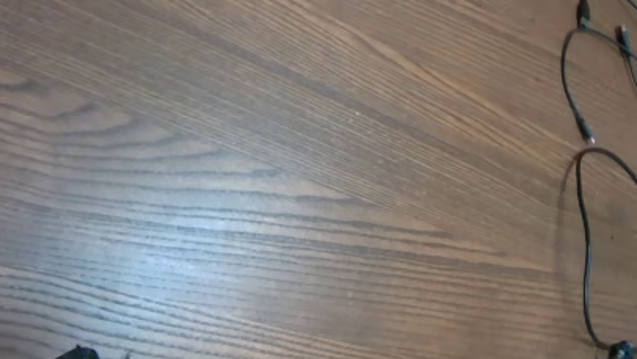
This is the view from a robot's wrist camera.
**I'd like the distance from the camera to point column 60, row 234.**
34.1 centimetres

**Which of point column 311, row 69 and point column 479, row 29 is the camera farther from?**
point column 479, row 29

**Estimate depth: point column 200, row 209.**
38.5 centimetres

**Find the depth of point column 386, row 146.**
47.3 centimetres

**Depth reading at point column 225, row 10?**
43.4 centimetres

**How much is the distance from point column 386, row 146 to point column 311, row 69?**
9.7 centimetres

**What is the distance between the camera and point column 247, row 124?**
41.8 centimetres

